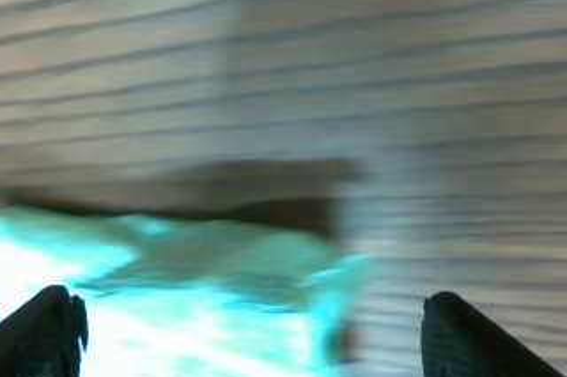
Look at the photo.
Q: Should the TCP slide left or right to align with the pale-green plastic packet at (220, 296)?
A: left
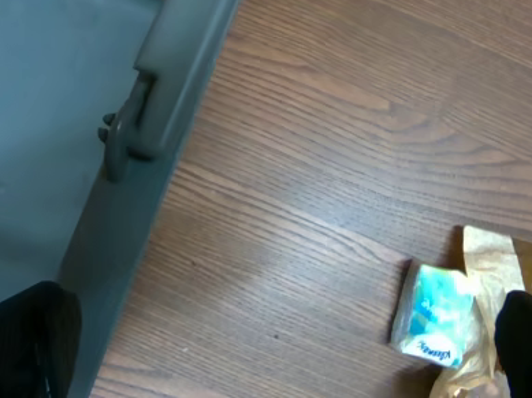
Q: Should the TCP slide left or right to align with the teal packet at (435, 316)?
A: right
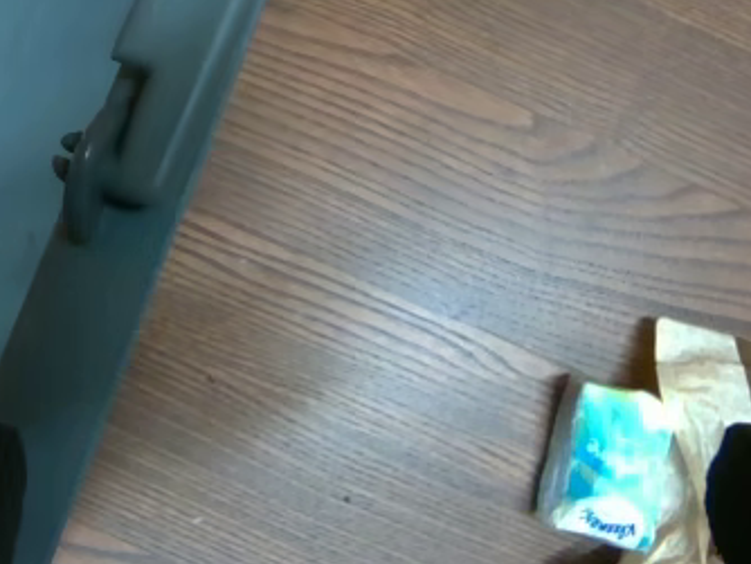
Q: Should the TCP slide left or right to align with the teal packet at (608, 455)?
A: right
